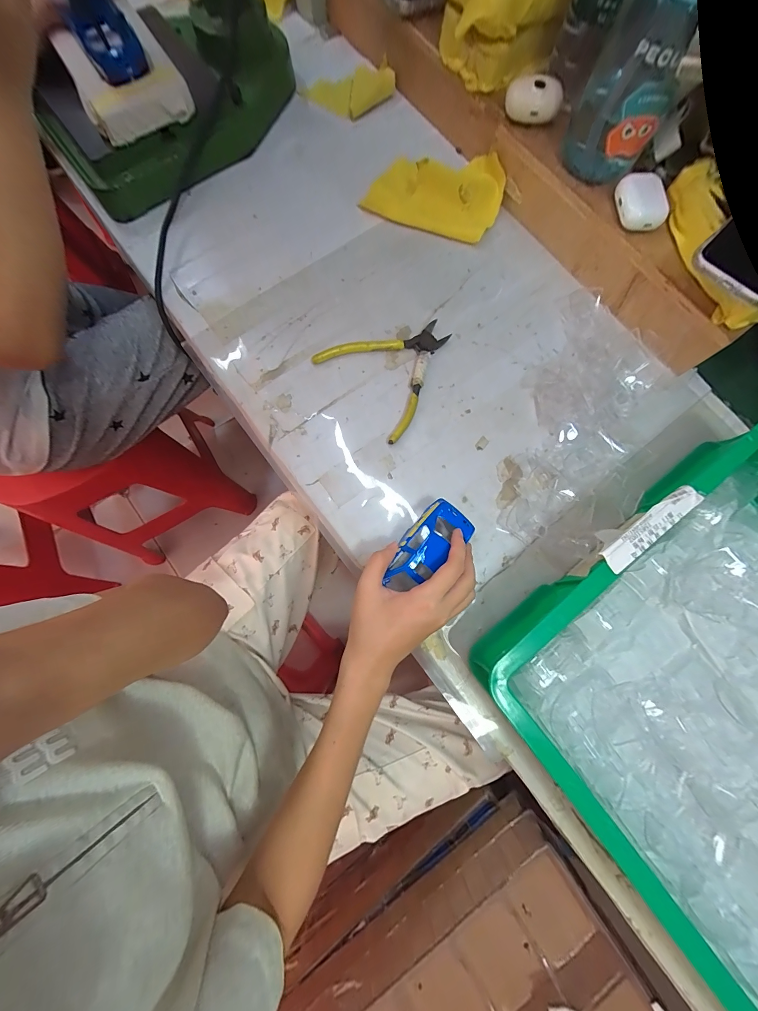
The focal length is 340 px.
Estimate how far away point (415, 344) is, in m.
0.370
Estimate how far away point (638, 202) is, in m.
0.344
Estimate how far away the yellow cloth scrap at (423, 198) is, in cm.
42.0
